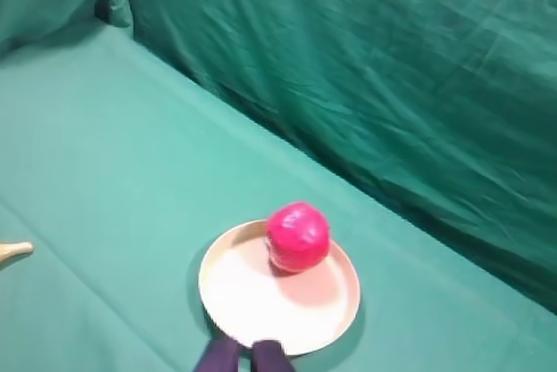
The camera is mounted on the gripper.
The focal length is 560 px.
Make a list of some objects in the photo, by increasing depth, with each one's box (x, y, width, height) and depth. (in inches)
1. red round object: [267, 202, 63, 71]; 24.2 in
2. pink plate: [199, 220, 162, 136]; 25.5 in

